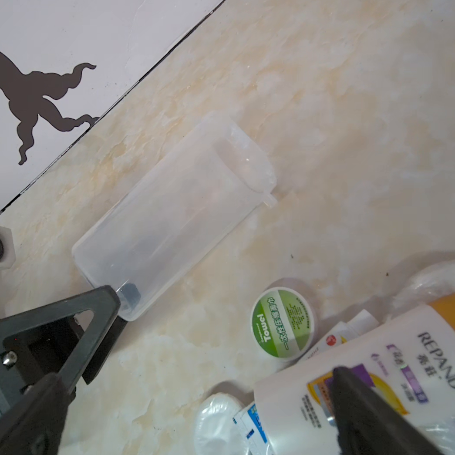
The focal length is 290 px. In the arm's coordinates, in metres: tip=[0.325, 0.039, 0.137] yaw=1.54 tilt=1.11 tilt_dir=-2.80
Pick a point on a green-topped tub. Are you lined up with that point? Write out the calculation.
Green-topped tub: pixel (283, 323)
Spot straight below the gripper: (297, 395)
Error right in the picture: about -0.015 m
Error up in the picture: about 0.044 m
Picture right, in the arm's axes = (cos(yaw), sin(yaw)) = (cos(1.54), sin(1.54)) = (0.031, 1.000)
Picture up, in the arm's axes = (-sin(yaw), cos(yaw)) = (-1.000, 0.031)
Move = error right * picture right + error up * picture up = -0.015 * (0.031, 1.000) + 0.044 * (-1.000, 0.031) = (-0.044, -0.014) m
Target = tip + move = (0.325, 0.039) + (-0.044, -0.014) = (0.281, 0.025) m
Length of the move = sqrt((-0.044)^2 + (-0.014)^2) = 0.046 m
Lined up (within 0.02 m)? 0.046 >= 0.02, so no
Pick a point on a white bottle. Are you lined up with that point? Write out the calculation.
White bottle: pixel (379, 377)
Spot straight below the gripper: (297, 395)
Error right in the picture: about 0.040 m
Error up in the picture: about 0.007 m
Picture right, in the arm's axes = (cos(yaw), sin(yaw)) = (cos(1.54), sin(1.54)) = (0.031, 1.000)
Picture up, in the arm's axes = (-sin(yaw), cos(yaw)) = (-1.000, 0.031)
Move = error right * picture right + error up * picture up = 0.040 * (0.031, 1.000) + 0.007 * (-1.000, 0.031) = (-0.006, 0.040) m
Target = tip + move = (0.325, 0.039) + (-0.006, 0.040) = (0.319, 0.079) m
Length of the move = sqrt((-0.006)^2 + 0.040^2) = 0.040 m
Lined up (within 0.02 m)? 0.040 >= 0.02, so no
